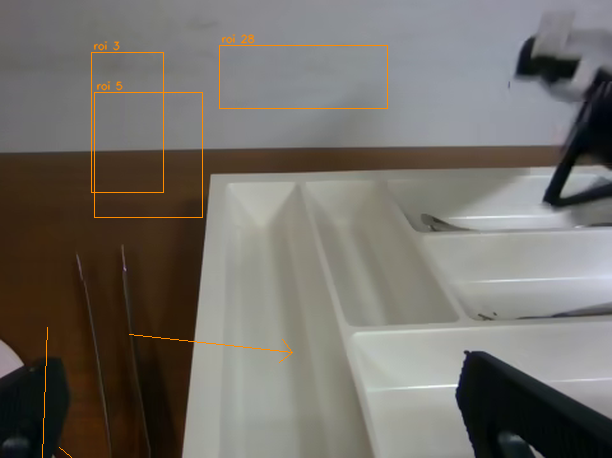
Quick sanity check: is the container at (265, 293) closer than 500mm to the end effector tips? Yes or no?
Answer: yes
